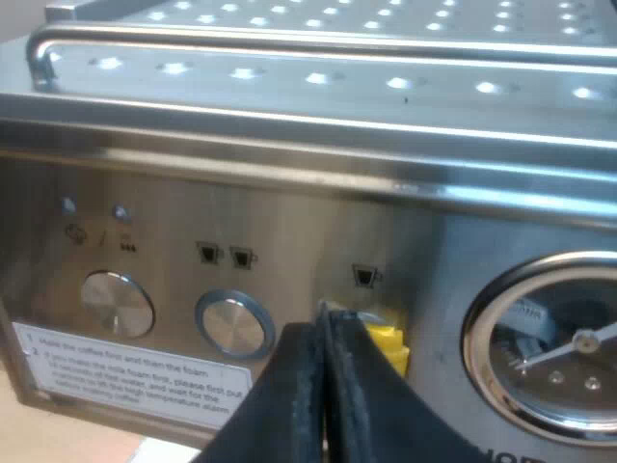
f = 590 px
- From the camera, how far is the round knob at [115, 304]? Reply in plain English.
- Maybe 6.0 inches.
- How far is the spot at pixel [255, 153] from me, looking through this camera? Reply in plain English.
- The spot at pixel [255, 153] sits about 4.6 inches away.
- Estimate depth: the round button at [228, 323]. Reply in plain English.
- Estimated at 5.7 inches.
- What's the distance from my viewpoint to the pressure gauge at [550, 357]? Reply in plain English.
- About 4.9 inches from the camera.
- How far into the scene is the white label at [124, 377], counting from the camera? Reply in plain English.
- About 6.6 inches from the camera.
